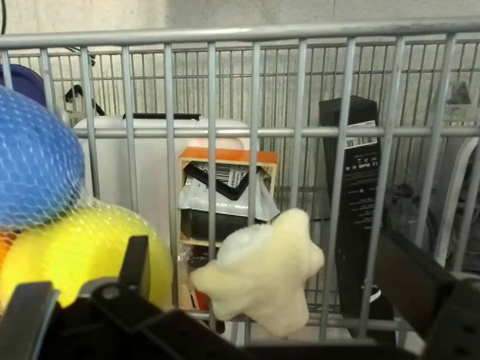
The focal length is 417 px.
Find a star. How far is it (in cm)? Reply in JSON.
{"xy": [269, 279], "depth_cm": 18.7}
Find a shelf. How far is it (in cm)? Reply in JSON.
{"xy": [224, 36], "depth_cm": 18.5}
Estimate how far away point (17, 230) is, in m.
0.178
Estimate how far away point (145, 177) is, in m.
0.661
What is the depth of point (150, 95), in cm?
88.5
